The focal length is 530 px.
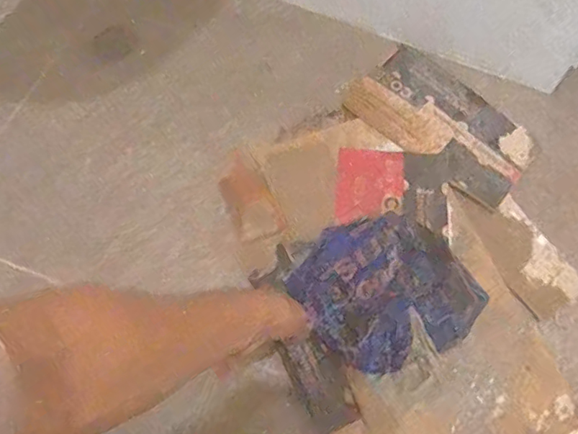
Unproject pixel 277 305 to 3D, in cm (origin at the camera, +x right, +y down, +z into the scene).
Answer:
(-1.1, 9.2, 55.0)

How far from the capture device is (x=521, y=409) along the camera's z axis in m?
0.672

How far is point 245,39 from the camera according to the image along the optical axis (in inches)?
36.09

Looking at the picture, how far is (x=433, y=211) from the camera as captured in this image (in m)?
0.791

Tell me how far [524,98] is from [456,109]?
0.123 metres

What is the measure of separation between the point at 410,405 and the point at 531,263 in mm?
284

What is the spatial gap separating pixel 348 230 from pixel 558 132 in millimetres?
443

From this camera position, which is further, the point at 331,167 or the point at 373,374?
the point at 331,167

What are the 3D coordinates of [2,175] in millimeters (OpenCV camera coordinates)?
(-464, -69, 886)

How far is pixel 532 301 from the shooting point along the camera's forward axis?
2.432 feet

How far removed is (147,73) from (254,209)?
330 millimetres

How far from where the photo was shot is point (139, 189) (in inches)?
34.22

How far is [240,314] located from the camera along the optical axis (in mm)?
527

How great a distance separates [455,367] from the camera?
26.87 inches

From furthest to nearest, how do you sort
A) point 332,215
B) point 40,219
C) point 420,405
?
point 40,219 → point 332,215 → point 420,405

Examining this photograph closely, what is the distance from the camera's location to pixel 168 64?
935 millimetres

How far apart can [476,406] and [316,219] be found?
1.098ft

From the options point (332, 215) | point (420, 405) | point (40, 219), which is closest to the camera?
point (420, 405)

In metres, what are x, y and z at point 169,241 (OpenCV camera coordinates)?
(-0.183, 0.037, 0.828)

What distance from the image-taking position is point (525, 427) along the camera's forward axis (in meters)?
0.664

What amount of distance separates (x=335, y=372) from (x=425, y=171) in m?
0.342

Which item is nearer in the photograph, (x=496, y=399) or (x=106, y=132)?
(x=496, y=399)

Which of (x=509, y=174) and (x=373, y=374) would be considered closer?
(x=373, y=374)
